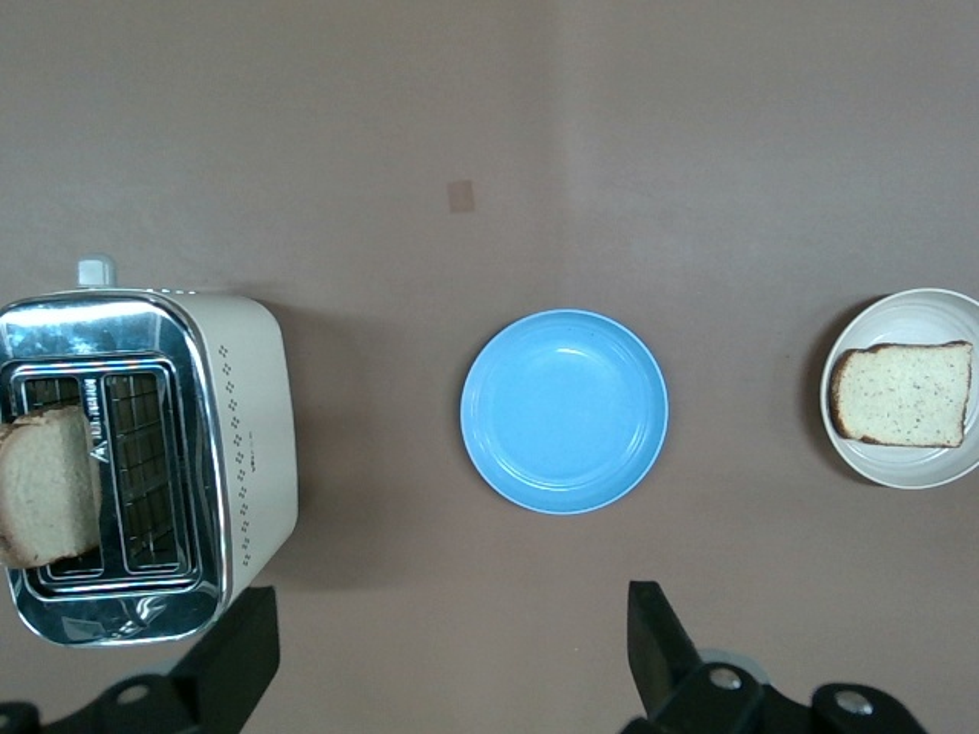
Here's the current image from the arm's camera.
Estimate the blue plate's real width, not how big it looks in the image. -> 19.9 cm
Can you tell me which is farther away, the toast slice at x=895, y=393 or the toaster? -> The toast slice
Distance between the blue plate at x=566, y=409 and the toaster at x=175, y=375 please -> 34.1 cm
